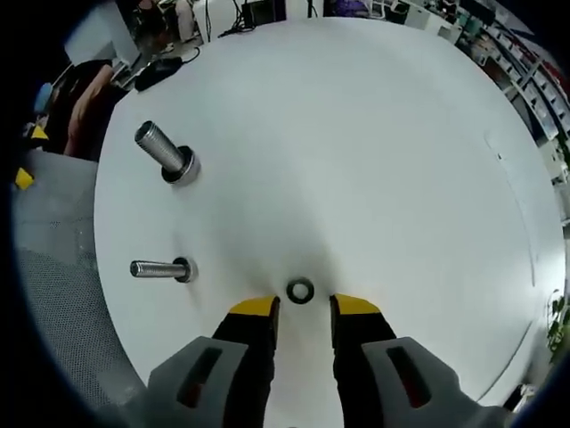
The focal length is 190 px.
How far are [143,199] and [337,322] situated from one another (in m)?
0.210

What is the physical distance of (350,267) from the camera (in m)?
0.136

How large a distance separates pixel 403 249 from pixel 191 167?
191mm

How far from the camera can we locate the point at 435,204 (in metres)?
0.147

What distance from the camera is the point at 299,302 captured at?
129 millimetres

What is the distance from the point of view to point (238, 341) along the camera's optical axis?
67 mm

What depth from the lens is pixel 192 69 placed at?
0.693 ft

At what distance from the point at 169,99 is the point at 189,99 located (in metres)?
0.048

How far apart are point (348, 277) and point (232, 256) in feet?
0.298

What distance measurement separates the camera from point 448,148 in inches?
6.48

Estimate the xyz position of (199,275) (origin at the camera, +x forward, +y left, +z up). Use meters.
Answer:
(0.134, 0.080, -0.051)

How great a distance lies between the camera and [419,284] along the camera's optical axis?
0.130 m

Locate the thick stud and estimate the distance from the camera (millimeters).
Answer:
[167, 152], 112 millimeters

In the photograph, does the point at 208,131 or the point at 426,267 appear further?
the point at 208,131

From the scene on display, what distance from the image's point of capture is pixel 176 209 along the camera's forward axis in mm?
148

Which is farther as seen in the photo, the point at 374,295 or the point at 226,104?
the point at 226,104

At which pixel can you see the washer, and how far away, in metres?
(299, 290), 0.132 metres

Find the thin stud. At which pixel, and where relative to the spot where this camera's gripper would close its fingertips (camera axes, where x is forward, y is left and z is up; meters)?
[160,268], offset (-0.040, 0.093, 0.023)

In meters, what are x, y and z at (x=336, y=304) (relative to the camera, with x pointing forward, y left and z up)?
(0.096, -0.022, -0.051)

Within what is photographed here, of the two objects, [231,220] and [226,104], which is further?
[226,104]
